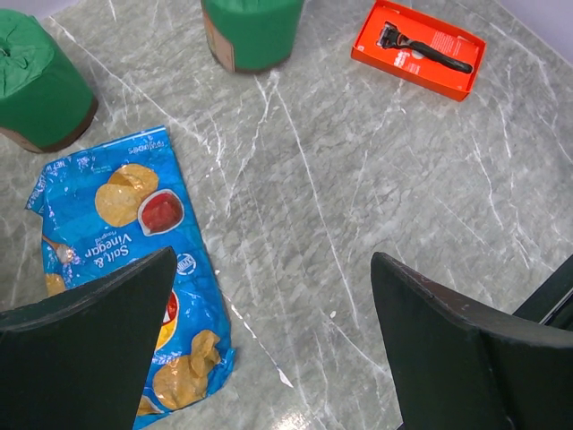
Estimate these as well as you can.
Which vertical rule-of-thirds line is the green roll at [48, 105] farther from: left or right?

Right.

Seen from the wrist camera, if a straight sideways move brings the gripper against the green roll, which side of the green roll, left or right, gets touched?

Right.

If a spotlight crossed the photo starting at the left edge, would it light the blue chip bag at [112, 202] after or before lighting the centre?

Before.

